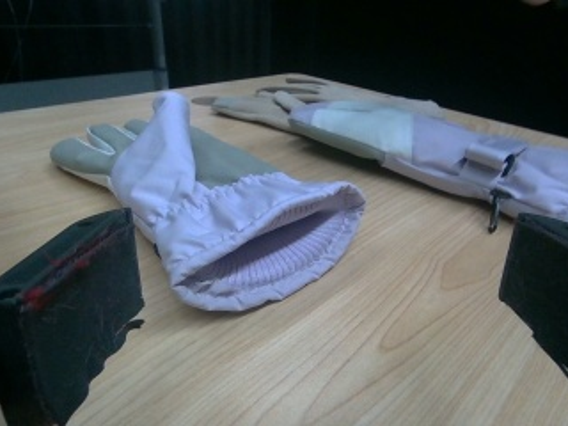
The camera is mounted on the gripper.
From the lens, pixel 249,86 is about 61.6 cm away.
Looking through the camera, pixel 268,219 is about 18.1 cm away.
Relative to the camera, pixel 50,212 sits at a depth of 25.1 cm.
